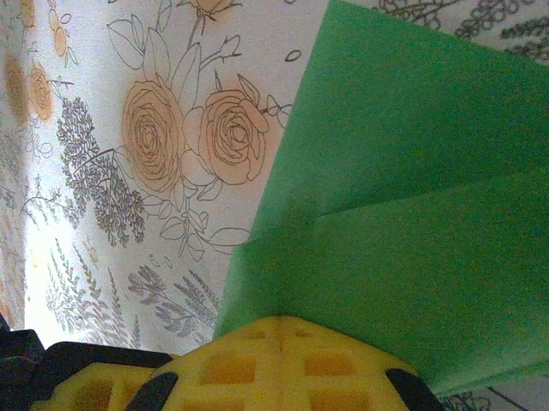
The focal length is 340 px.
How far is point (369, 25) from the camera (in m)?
0.061
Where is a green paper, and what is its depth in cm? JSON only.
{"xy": [399, 237], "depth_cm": 6.5}
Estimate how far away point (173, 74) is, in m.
0.102
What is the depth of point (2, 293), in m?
0.380
